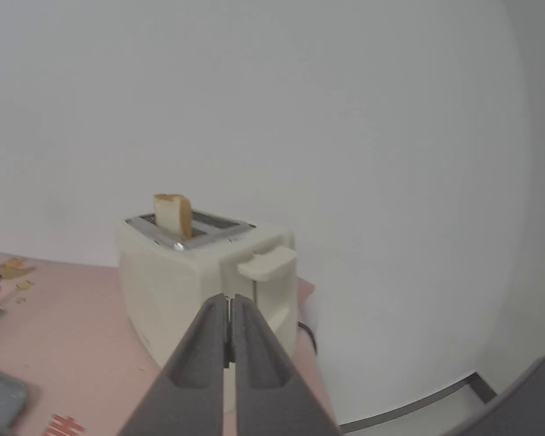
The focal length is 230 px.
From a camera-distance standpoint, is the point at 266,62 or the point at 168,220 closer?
the point at 168,220

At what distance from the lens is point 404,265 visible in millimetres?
512

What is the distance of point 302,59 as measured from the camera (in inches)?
14.95

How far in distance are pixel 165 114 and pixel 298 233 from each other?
353 mm

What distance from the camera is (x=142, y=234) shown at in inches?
8.17

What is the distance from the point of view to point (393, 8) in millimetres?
364

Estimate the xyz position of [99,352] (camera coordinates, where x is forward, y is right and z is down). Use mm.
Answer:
(222, -206, 181)

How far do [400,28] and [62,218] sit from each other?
89.2cm

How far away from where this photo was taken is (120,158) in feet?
1.265

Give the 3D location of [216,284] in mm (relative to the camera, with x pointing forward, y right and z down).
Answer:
(153, -37, 46)

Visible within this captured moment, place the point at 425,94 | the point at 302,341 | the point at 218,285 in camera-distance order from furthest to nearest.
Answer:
the point at 425,94, the point at 302,341, the point at 218,285

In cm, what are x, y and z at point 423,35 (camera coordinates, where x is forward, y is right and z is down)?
(38.4, 37.2, -39.2)

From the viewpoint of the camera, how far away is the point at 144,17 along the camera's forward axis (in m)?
0.313

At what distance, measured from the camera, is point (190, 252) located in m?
0.165

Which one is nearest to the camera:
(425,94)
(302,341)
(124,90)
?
(302,341)

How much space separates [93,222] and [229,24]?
515mm

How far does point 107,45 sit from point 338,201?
59.2cm

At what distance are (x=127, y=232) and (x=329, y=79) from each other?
432 mm

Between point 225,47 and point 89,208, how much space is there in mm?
447

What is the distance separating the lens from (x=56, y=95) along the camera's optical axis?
0.325 metres

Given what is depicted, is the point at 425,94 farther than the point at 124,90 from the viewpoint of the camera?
Yes

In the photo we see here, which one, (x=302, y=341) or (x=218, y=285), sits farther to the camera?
(x=302, y=341)

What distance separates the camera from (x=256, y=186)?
429mm
